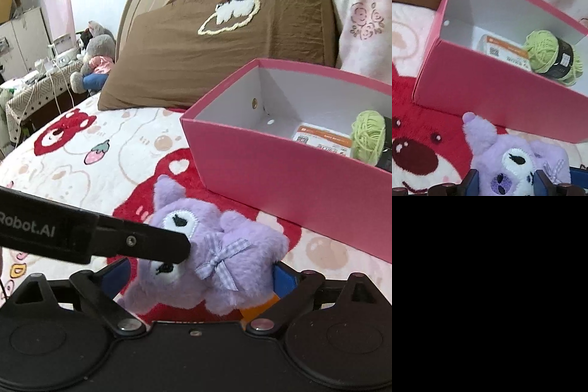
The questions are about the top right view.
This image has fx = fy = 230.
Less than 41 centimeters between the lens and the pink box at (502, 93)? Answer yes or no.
yes
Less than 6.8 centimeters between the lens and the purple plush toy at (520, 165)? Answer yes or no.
no
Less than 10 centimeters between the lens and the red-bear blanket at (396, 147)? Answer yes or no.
no
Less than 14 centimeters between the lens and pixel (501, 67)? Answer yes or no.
no
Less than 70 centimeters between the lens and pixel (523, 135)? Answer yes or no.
yes
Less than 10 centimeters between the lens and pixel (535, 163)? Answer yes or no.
no
